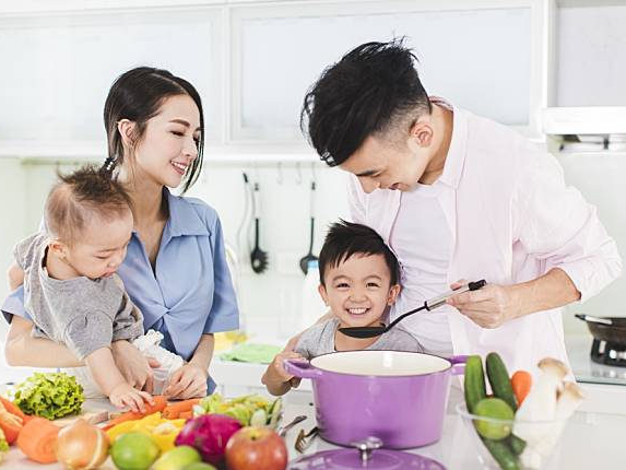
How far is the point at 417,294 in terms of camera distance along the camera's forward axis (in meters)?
1.71

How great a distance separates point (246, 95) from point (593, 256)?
1.58 metres

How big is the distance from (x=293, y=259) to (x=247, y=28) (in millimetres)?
898

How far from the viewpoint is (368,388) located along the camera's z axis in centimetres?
114

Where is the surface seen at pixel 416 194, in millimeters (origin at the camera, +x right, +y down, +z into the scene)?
(205, -81, 1662)

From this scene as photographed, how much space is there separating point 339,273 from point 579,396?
783 mm

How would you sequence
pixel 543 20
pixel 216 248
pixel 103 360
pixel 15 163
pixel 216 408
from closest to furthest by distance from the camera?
pixel 216 408
pixel 103 360
pixel 216 248
pixel 543 20
pixel 15 163

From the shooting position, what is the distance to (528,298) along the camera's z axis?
1.52 m

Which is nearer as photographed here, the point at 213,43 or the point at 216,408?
the point at 216,408

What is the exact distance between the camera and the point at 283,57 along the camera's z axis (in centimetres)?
283

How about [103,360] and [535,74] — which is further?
[535,74]

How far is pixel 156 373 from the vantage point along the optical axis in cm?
170

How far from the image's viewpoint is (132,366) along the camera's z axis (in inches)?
63.2

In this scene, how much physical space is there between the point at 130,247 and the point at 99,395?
1.02ft

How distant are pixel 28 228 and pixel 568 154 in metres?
2.20

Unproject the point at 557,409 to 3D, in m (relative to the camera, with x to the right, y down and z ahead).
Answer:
(0.30, 0.21, 1.03)

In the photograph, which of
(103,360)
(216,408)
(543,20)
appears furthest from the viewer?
(543,20)

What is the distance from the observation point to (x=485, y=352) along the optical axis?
167 cm

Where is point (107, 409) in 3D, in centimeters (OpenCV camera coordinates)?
(-36, 31, 150)

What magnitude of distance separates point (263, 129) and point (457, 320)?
1.39 meters

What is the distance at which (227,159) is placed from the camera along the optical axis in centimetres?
294

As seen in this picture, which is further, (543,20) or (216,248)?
(543,20)

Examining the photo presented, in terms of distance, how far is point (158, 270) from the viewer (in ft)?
5.86
